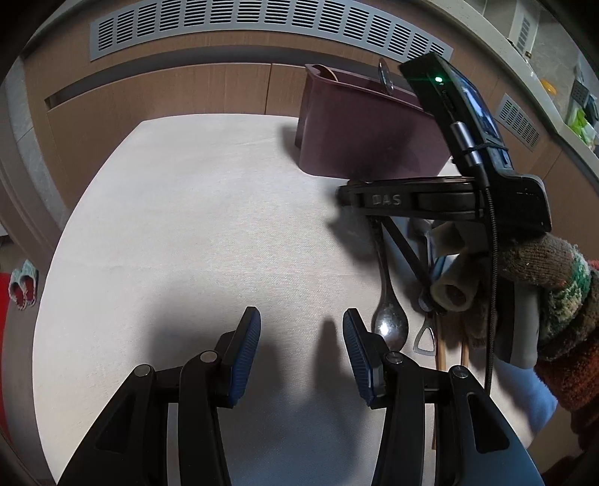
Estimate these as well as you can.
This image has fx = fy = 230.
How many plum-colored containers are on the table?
Just one
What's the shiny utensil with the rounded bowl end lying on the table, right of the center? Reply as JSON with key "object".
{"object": "spoon"}
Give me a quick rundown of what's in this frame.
A pale tabletop holds a dark plum container at the back, with kitchen utensils lying on the right side. A gloved hand holds a black device over the utensils, and two dark gripper jaws reach in from the bottom edge. Wood-tone cabinets and a long vent grille are behind the table.
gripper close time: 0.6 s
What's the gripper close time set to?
The gripper close time is 0.6 s.
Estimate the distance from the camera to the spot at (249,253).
Around 16.5 cm.
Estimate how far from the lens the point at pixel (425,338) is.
Around 14.9 cm.
